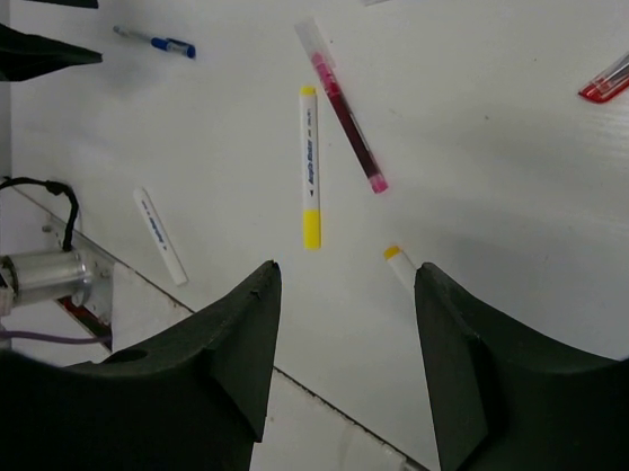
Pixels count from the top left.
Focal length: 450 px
### If the arm must approach the blue pen at x=169, y=45 from the side without crossing over the pink pen at x=307, y=28 in the image, should it come from the left or right?
left

### If you covered the half of the photo that does show the blue pen at x=169, y=45, which half would stay visible, right or left?
right

### If the image is revealed gradually from the bottom up, which of the yellow-capped pen at x=309, y=104 or the pink pen at x=307, y=28 appears first?
the yellow-capped pen

